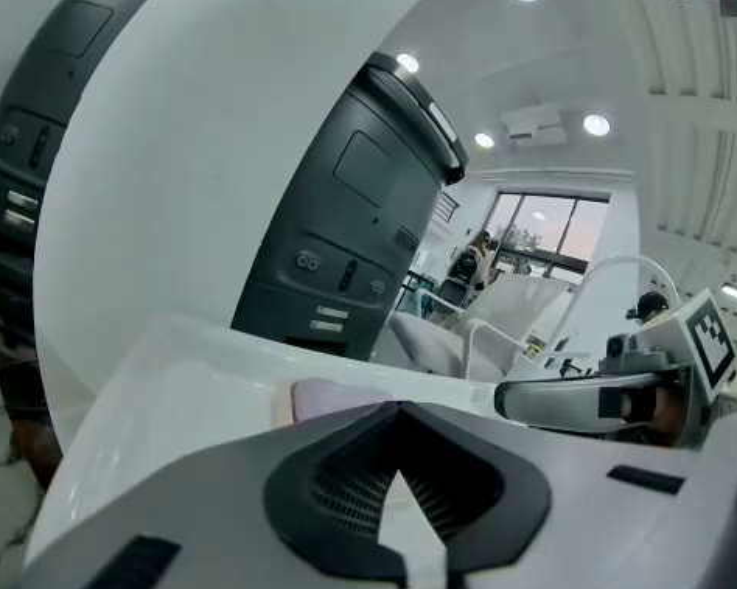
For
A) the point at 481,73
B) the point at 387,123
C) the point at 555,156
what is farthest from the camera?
the point at 555,156

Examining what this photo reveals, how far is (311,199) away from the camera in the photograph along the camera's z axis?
46.8 centimetres

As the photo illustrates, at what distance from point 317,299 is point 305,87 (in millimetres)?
457

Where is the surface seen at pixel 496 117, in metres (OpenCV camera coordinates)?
(3.017, -4.323, 4.298)

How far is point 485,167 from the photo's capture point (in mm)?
5984

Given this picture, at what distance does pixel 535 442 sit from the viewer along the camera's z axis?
6.0 centimetres

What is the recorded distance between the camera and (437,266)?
6.485 m

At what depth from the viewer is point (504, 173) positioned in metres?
5.586

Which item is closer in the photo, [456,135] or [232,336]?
[232,336]

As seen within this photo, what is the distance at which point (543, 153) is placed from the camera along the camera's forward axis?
4432 mm

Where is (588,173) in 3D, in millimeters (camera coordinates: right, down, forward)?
(5131, -2872, 3729)

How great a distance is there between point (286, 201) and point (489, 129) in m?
6.779

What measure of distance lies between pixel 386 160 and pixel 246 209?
0.451 metres

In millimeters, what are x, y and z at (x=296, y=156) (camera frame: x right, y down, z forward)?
(-64, -117, 180)

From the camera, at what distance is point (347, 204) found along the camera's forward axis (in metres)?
0.515

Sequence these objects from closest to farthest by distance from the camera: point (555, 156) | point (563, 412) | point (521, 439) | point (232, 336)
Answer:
point (521, 439) → point (563, 412) → point (232, 336) → point (555, 156)

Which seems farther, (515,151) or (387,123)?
(515,151)

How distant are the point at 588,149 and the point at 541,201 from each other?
1.940 m

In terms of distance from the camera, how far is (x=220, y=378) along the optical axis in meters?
0.166

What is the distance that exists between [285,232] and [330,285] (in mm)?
170

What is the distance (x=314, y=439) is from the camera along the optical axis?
0.247 ft

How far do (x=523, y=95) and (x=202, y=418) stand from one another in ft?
20.685

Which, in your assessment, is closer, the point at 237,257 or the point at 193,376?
the point at 193,376
